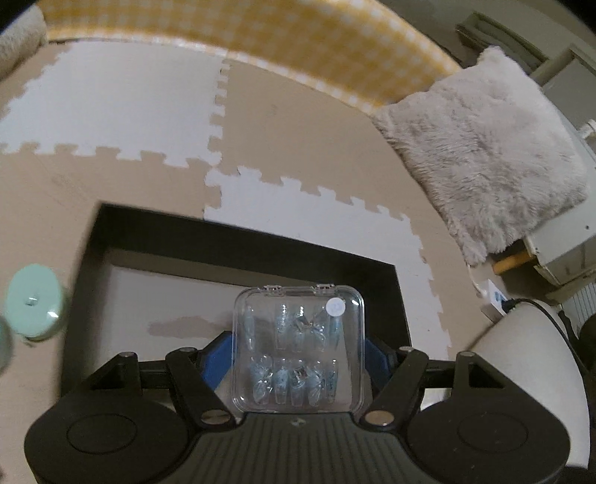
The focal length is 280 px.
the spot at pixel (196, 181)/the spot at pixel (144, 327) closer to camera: The spot at pixel (144, 327)
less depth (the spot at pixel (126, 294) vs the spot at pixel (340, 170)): The spot at pixel (126, 294)
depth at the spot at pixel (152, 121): 23.3 cm
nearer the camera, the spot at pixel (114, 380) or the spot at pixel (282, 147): The spot at pixel (114, 380)
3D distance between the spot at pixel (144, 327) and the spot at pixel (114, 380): 8.8 cm
